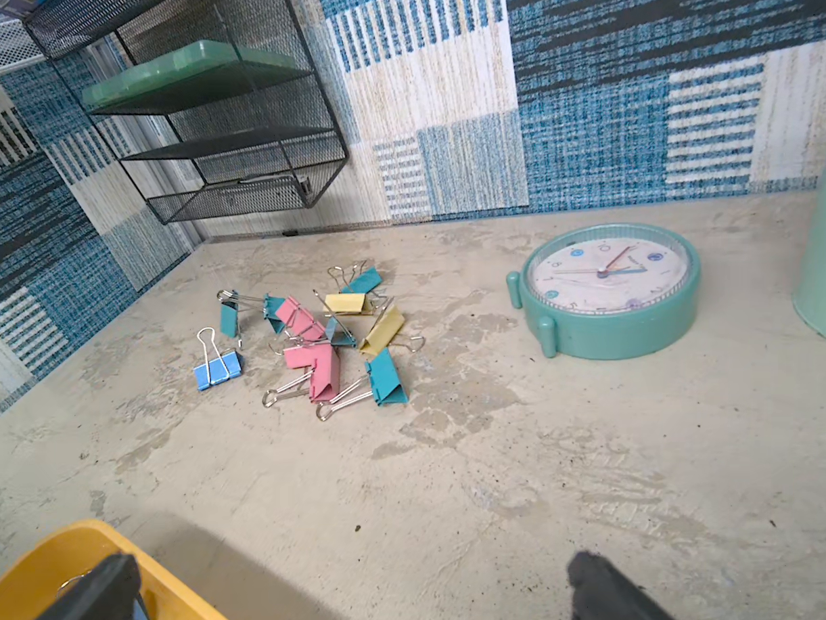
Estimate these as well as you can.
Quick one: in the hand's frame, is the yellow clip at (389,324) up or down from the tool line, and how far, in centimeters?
down: 11.5 centimeters
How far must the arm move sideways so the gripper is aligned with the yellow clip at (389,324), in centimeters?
right: 3.4 centimeters
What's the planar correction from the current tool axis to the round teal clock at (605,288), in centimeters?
right: 19.4 centimeters and down: 4.6 centimeters
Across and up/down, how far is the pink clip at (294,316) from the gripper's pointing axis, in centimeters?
left: 6.5 centimeters and down: 11.9 centimeters
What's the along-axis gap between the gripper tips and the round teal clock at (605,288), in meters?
0.268 meters
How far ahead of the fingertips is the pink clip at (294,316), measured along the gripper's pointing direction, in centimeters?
37.2 centimeters
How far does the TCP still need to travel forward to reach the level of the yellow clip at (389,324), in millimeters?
346 millimeters
